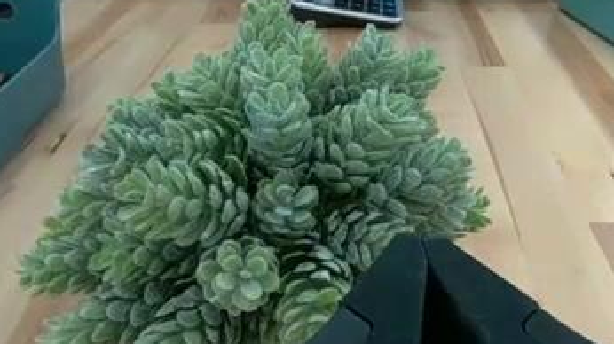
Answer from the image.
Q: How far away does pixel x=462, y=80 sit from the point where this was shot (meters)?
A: It's roughly 0.427m from the lens.
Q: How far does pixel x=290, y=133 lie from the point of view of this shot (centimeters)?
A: It's roughly 15.2cm from the lens.
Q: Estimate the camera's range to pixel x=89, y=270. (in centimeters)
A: 16.2cm or so.
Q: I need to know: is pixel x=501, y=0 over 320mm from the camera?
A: Yes.
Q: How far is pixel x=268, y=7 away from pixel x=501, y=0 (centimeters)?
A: It's about 47.4cm.
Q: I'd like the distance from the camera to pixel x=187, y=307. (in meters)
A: 0.149m from the camera.
